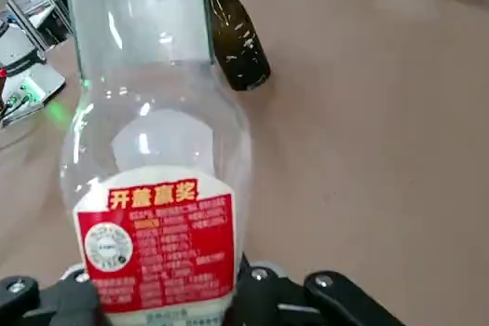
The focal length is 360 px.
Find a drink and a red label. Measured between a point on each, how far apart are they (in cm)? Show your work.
Drink: pixel (156, 157), depth ≈ 9.4 cm
Red label: pixel (159, 251), depth ≈ 9.2 cm
Difference in the image plane ≈ 2.4 cm
Depth difference = 9.4 − 9.2 = 0.2 cm
Total distance = √(difference in the image plane² + depth difference²) = √(2.4² + 0.2²) = 2.4 cm
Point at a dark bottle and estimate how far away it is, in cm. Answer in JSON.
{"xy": [236, 44], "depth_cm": 62.9}
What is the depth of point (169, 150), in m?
0.10
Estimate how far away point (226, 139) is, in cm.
10.3
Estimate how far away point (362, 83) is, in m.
0.56
